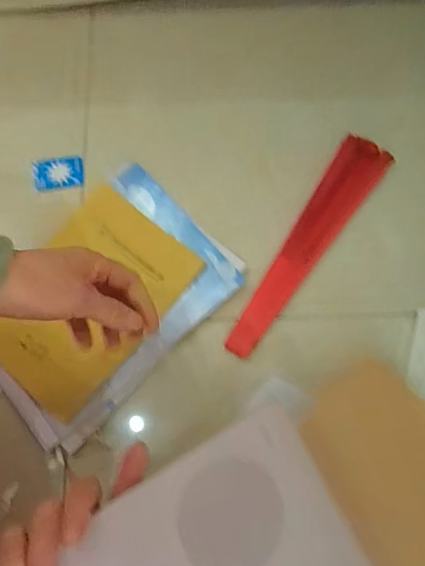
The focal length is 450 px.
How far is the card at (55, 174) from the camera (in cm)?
52.6
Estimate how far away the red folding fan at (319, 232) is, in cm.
48.4
